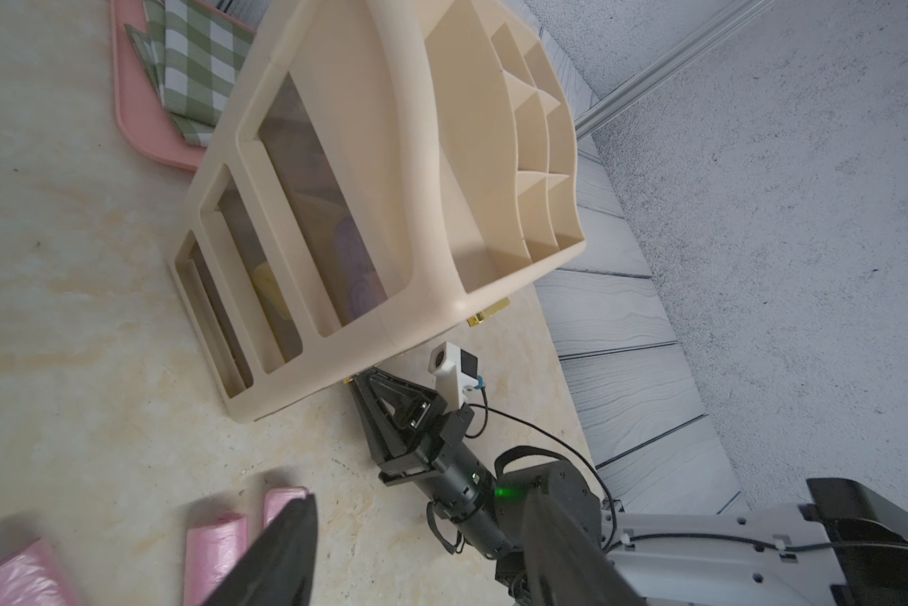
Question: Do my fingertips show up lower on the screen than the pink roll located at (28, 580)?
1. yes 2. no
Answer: 2. no

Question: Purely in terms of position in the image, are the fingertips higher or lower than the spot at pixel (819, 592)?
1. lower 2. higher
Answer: 2. higher

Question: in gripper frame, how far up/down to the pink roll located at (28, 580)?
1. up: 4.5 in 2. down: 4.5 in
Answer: 2. down: 4.5 in

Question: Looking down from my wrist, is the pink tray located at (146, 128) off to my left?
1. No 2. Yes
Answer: 2. Yes

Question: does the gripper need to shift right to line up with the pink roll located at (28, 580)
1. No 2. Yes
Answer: 1. No

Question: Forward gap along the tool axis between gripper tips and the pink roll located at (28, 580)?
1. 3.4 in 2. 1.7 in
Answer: 2. 1.7 in

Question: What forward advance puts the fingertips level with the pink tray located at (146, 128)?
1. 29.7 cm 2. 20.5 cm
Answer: 1. 29.7 cm

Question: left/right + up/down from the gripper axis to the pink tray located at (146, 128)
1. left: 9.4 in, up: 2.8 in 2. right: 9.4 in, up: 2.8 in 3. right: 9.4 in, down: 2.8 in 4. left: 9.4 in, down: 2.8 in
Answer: 1. left: 9.4 in, up: 2.8 in

